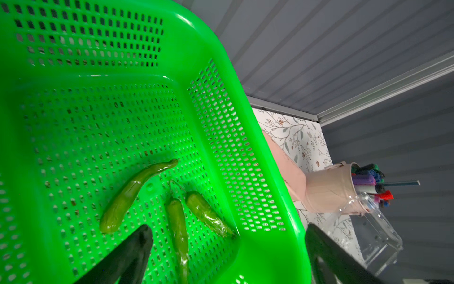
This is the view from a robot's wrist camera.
Q1. Would a sideways shift to the camera's right take the gripper toward or away from the small green pepper near (112, 217)?
A1. away from

Q2. For the part of the green basket near (117, 98) to be kept by the crop, which half of the frame should be trimmed off, left or right?
A2. right

Q3. To get the green basket near (117, 98) more centred, should the arm rotate the camera a bit right?
A3. no

